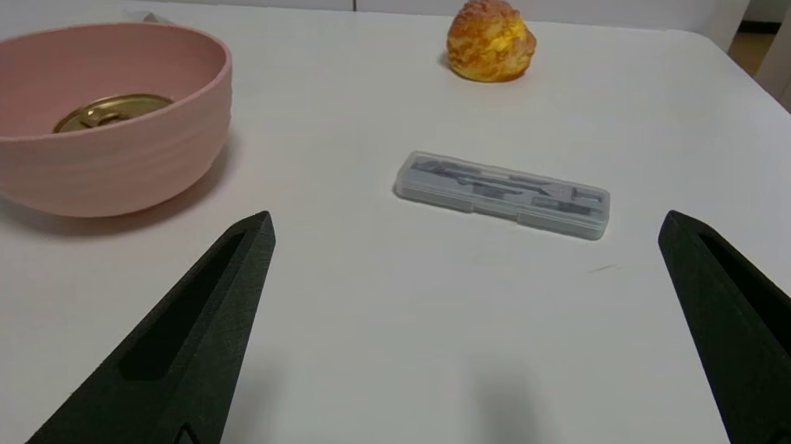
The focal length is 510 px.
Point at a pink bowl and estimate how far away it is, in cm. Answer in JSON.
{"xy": [103, 170], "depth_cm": 23.6}
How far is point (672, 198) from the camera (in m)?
0.327
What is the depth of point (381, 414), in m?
0.206
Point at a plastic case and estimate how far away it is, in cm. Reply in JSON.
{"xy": [551, 204], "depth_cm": 29.8}
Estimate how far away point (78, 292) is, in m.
0.249
